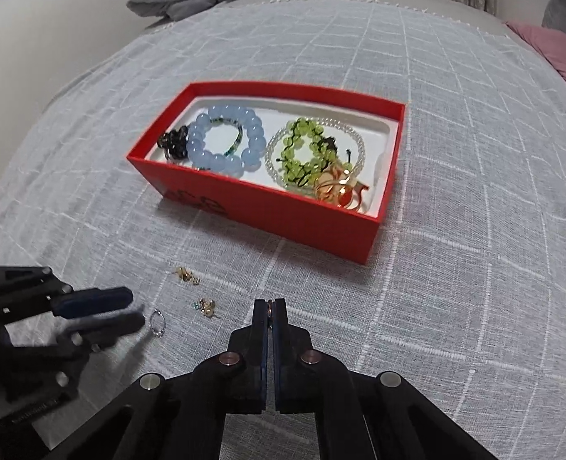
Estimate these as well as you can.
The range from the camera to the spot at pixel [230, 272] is 17.0 centimeters.
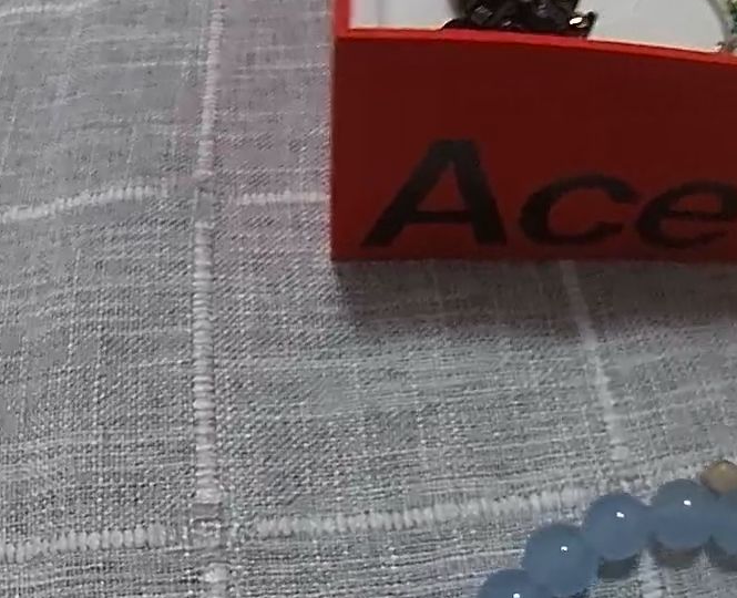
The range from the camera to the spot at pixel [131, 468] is 12.8 centimeters.
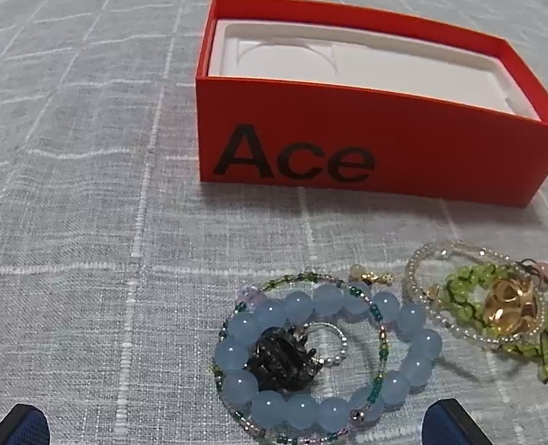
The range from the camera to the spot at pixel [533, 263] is 18.9 centimeters.
